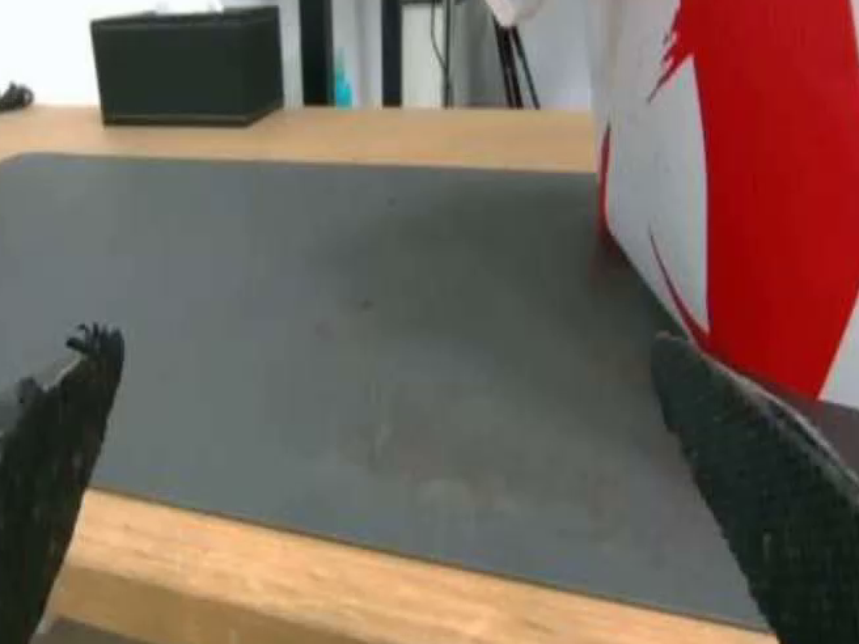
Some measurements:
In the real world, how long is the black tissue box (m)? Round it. around 0.23 m
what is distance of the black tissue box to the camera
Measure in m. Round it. around 0.76 m
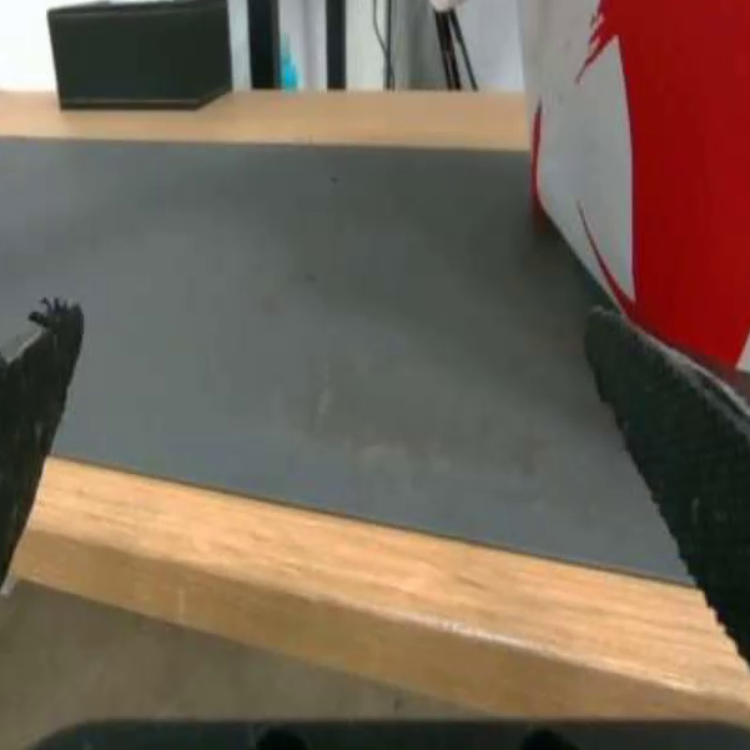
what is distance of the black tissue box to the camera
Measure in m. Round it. around 0.75 m
